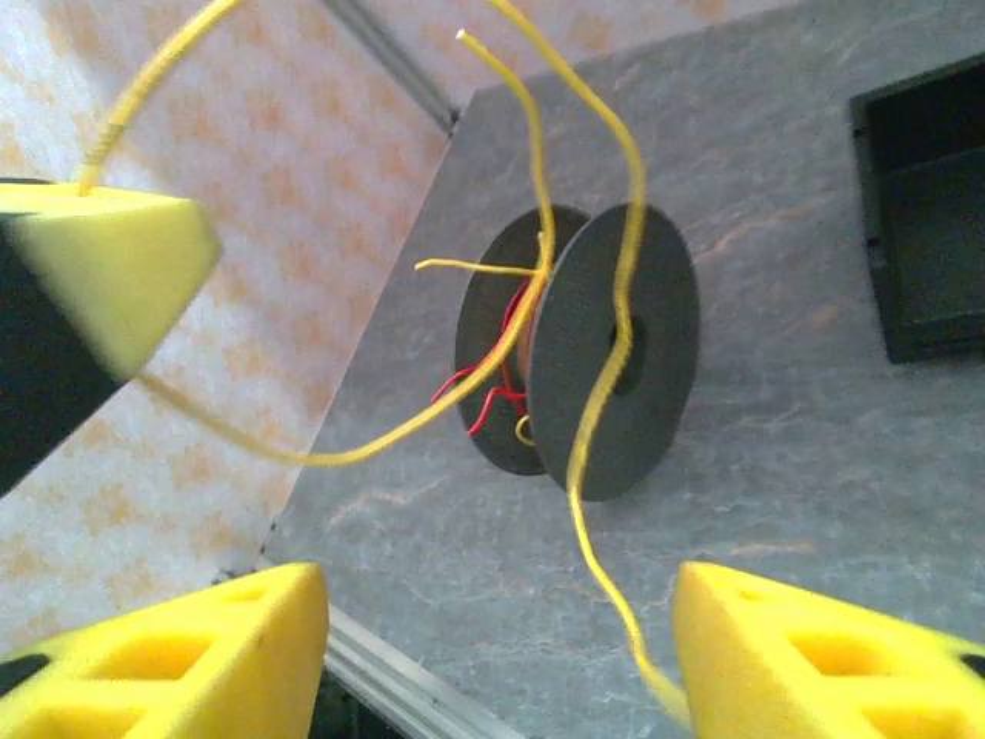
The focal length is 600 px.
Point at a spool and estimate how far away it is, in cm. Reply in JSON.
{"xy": [556, 362], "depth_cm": 34.6}
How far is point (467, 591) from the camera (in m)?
0.521
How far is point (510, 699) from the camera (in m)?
0.456
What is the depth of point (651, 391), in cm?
43.3
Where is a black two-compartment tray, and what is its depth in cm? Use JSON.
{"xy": [921, 123], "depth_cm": 40.9}
